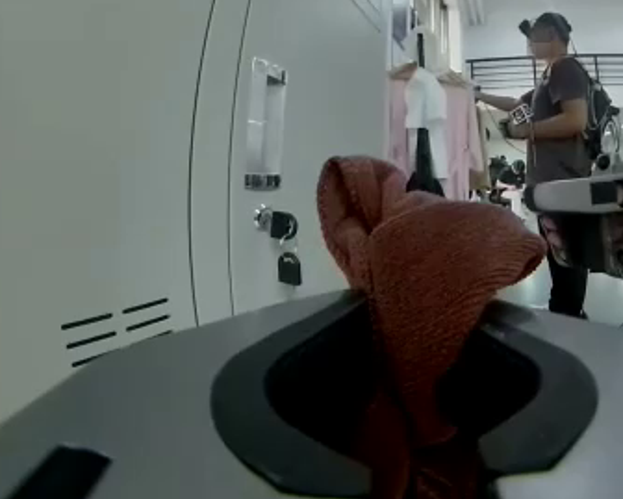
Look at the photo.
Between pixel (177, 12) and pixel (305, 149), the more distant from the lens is pixel (305, 149).
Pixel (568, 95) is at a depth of 28 inches.
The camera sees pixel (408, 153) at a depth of 44 inches.
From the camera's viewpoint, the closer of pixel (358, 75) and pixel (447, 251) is pixel (447, 251).
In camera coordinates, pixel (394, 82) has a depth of 44 inches.
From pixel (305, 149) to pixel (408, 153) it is 39 inches.
